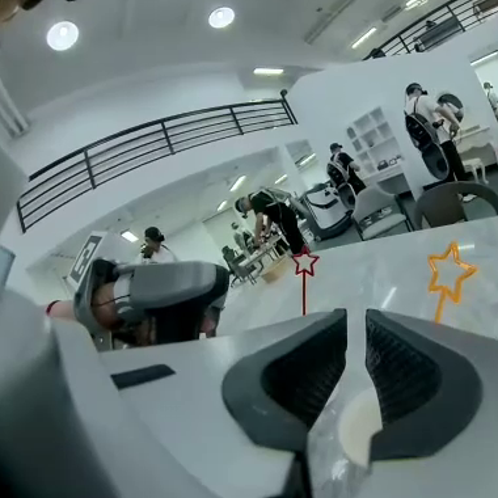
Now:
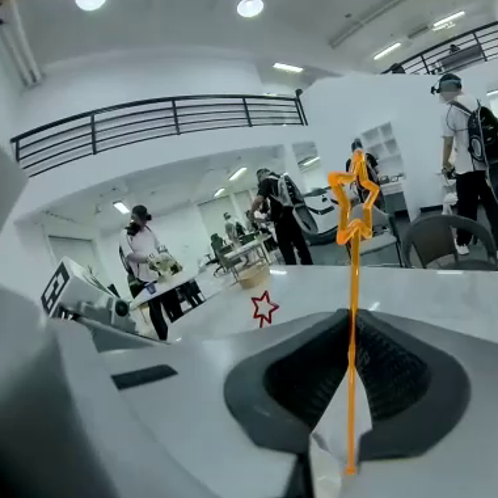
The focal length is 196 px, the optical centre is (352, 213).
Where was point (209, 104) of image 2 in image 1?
[197, 119]
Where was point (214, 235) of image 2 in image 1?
[224, 247]
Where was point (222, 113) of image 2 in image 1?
[212, 126]
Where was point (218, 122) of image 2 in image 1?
[209, 136]
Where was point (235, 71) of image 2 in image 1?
[217, 83]
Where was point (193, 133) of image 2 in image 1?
[187, 150]
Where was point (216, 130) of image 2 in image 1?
[209, 143]
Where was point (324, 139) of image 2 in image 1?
[316, 135]
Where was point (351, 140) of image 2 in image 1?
[344, 131]
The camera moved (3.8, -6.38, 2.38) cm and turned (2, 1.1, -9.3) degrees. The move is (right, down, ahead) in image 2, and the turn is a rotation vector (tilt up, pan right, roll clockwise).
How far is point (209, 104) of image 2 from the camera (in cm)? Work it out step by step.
In image 1: (197, 119)
Lens distortion: too large to triangulate
Depth: about 312.3 cm
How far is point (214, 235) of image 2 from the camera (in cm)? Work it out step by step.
In image 1: (224, 247)
Lens distortion: too large to triangulate
Depth: about 451.0 cm
